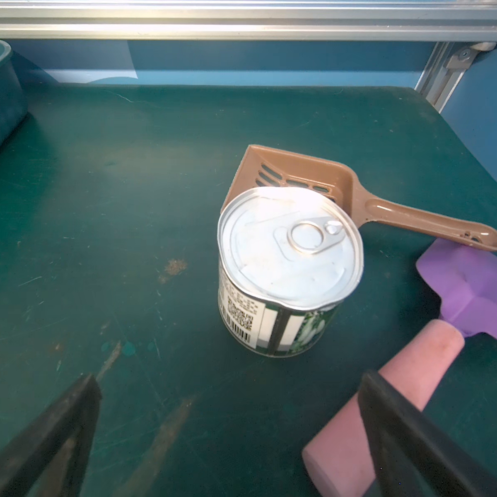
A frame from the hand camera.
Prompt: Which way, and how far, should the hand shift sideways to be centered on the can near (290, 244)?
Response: 38 millimeters to the right.

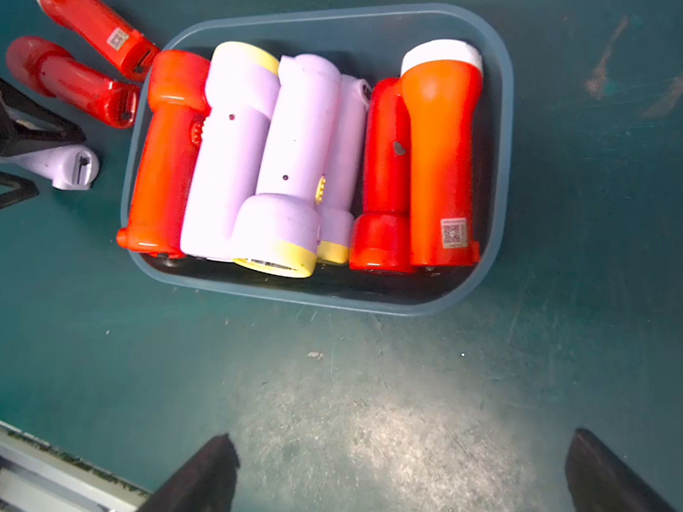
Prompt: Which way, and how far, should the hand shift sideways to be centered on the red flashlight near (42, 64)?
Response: 305 millimeters to the left.

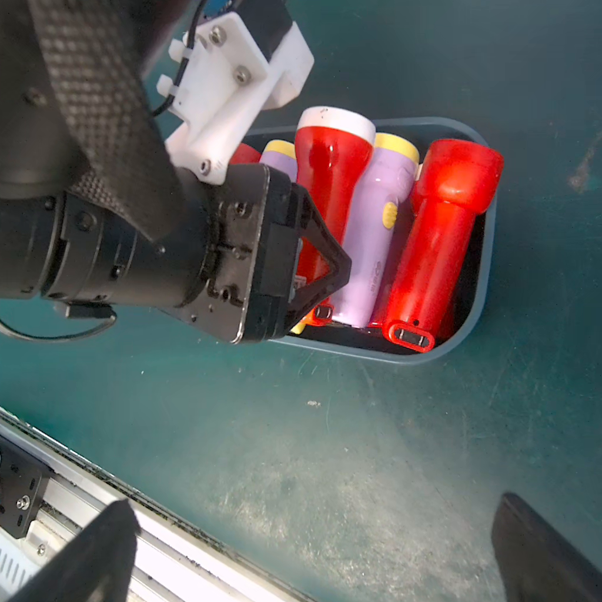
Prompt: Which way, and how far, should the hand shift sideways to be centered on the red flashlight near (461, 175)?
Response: 92 millimeters to the right.

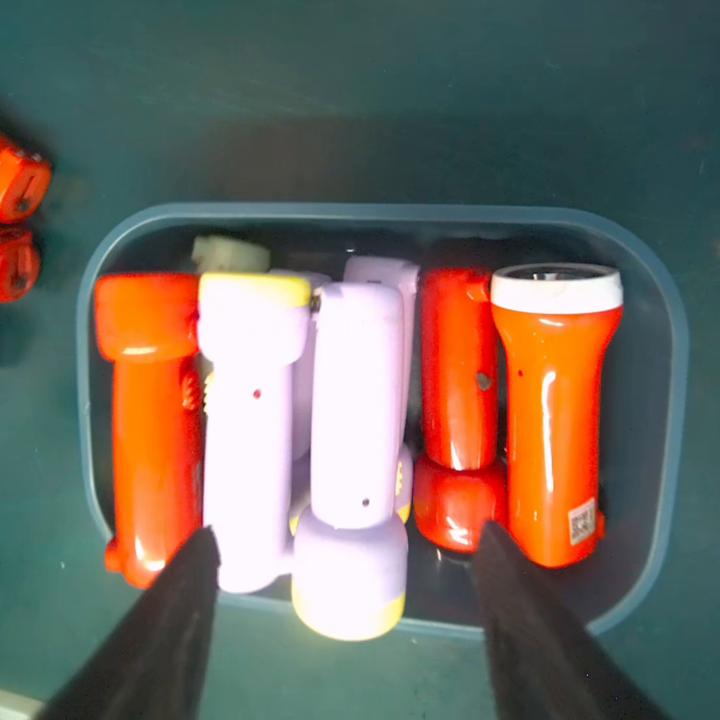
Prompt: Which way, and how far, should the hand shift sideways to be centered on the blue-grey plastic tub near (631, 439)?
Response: 124 millimeters to the right.

